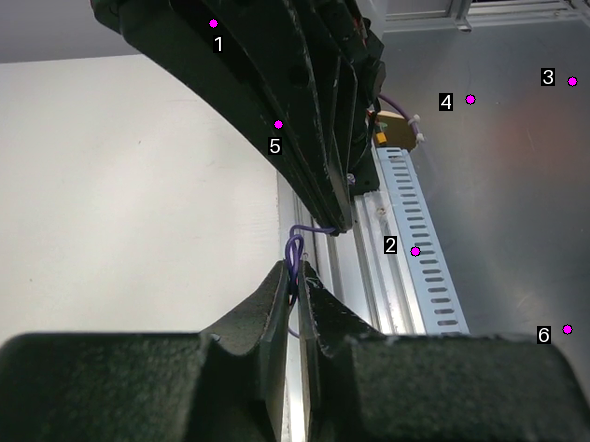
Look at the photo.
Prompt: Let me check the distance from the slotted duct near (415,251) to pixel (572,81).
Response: 40.4 centimeters

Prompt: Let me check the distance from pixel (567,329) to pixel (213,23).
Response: 37.7 centimeters

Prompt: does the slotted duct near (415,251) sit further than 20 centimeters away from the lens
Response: Yes

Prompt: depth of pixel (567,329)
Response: 32.3 centimeters

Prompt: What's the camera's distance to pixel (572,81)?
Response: 53.7 centimeters

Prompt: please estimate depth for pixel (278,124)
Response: 14.5 centimeters

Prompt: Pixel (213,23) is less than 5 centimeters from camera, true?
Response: No

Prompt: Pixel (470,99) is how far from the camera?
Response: 52.0 centimeters

